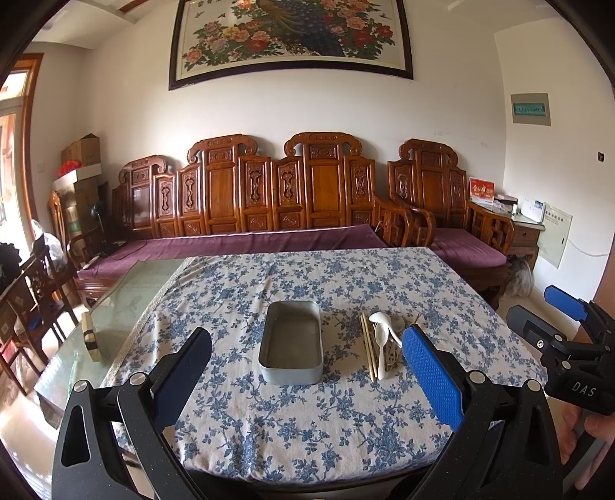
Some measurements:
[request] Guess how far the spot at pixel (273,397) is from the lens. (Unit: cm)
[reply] 38.5 centimeters
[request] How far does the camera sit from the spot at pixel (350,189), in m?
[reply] 1.518 meters
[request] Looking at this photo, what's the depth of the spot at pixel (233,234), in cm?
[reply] 148.6 centimeters
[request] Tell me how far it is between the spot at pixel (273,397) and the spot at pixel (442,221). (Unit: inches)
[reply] 66.5 inches
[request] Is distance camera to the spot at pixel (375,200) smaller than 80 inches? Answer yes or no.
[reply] Yes
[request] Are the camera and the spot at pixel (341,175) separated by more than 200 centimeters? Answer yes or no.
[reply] No
